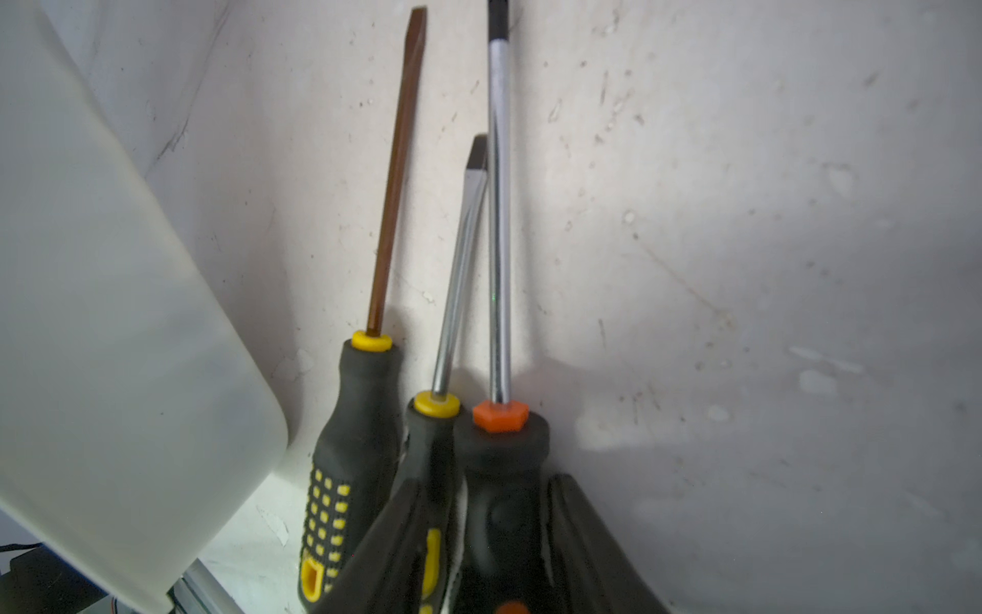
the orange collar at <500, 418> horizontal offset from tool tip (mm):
right: 3
